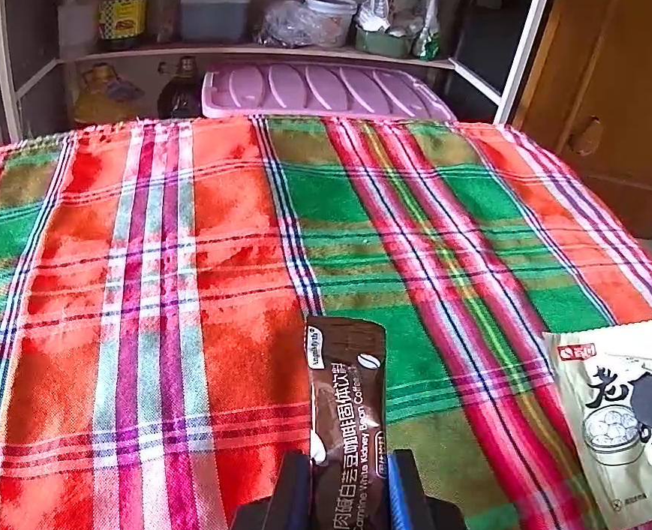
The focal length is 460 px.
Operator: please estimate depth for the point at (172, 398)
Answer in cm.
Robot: About 15.2 centimeters
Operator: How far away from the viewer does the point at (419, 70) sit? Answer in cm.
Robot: About 114.2 centimeters
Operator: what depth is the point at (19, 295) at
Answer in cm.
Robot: About 18.1 centimeters
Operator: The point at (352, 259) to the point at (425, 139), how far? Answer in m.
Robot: About 0.158 meters
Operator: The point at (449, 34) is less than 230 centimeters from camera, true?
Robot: Yes
